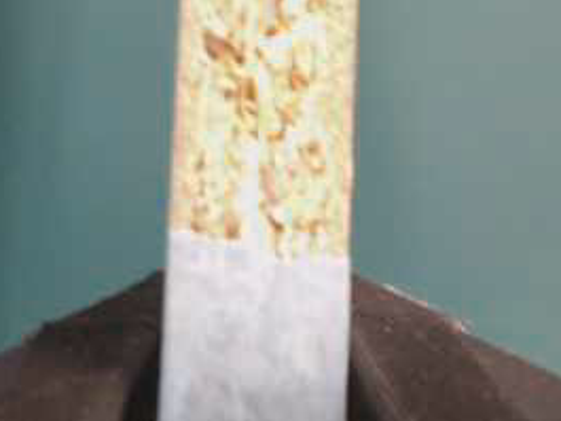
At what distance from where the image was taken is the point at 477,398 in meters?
0.100

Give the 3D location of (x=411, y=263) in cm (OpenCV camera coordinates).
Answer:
(2.2, 0.9, 22.3)

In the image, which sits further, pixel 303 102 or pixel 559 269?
pixel 559 269

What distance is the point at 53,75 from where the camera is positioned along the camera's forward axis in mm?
228

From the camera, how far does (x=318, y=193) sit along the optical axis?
4.57 inches

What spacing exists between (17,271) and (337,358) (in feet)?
0.388

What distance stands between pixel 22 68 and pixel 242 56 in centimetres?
11.9

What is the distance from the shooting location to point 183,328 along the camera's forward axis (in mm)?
114

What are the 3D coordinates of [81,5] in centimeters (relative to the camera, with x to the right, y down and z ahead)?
(-3.4, -3.5, 23.1)

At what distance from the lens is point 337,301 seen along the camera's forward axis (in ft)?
0.377

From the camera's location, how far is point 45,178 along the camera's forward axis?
225 millimetres

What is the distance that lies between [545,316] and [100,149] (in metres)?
0.078

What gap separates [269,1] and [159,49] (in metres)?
0.113

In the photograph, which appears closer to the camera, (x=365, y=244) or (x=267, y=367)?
(x=267, y=367)

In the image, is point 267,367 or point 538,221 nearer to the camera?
point 267,367

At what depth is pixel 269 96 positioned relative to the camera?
11.7 centimetres

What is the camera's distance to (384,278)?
0.223 metres

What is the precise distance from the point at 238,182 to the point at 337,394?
2.0 centimetres

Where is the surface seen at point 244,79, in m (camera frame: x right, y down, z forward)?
(-0.003, -0.011, 0.117)

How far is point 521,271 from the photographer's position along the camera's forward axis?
22.3 cm
